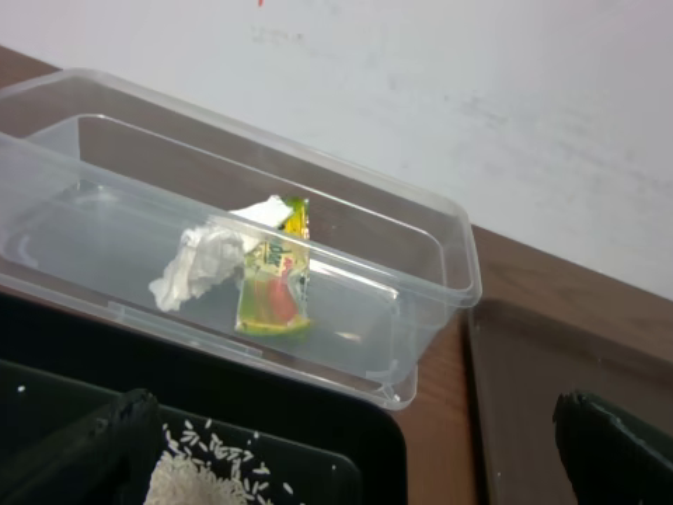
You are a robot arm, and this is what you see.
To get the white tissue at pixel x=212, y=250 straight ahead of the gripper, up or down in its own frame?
down
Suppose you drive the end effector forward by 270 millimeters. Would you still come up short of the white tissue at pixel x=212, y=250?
No.
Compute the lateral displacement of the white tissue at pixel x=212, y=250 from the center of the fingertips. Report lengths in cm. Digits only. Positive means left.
8.4
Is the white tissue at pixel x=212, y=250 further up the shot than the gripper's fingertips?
Yes.
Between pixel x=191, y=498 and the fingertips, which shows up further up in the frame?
The fingertips.
